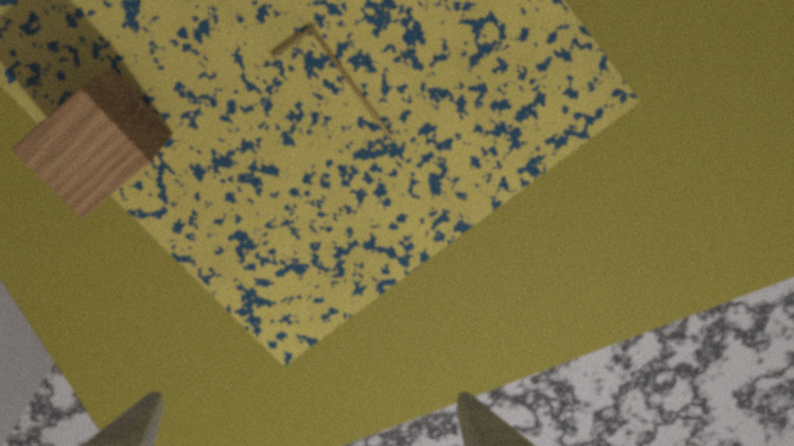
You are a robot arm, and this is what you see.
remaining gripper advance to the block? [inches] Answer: 9.0 inches.
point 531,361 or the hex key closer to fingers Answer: The hex key — that one's closer.
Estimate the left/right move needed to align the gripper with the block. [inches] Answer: 4.8 inches left.
